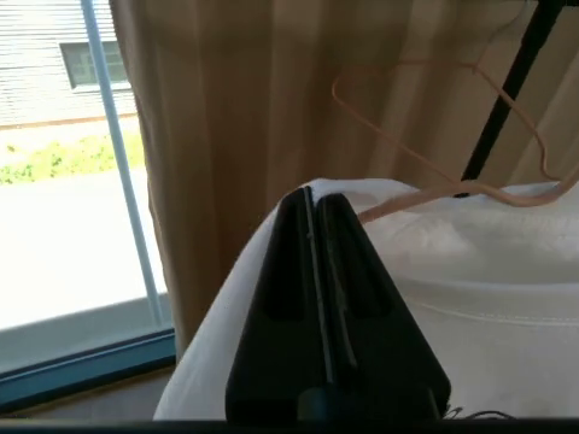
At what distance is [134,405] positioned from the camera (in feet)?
3.97

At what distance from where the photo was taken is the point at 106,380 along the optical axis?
4.066 ft

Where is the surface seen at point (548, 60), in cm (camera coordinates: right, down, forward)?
(36.4, -22.0, 55.7)

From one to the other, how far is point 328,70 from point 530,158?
471 millimetres

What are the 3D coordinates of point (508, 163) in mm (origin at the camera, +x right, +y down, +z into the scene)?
(384, -94, 695)

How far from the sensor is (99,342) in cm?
129.9

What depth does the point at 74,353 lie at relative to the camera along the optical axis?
4.162 ft

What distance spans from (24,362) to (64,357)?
117 mm

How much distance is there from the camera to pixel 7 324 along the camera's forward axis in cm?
115.9

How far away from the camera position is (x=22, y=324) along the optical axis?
1176 mm

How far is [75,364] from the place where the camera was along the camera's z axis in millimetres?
1246

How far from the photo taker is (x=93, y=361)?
4.139 ft

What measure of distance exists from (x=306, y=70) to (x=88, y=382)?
1221mm

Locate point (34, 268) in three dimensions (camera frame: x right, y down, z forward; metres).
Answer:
(-0.707, 0.142, 1.075)

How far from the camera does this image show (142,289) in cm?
128.3
